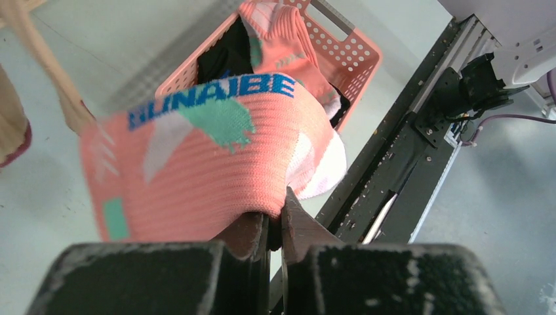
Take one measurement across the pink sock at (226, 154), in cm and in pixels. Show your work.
Actual span ≈ 13.3 cm
Edge pixels: (91, 196), (329, 123)
Apparent span = √((329 − 91)² + (196 − 123)²) = 249 px
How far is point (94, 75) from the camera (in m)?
0.374
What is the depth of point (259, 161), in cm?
11.2
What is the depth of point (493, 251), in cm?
54.4
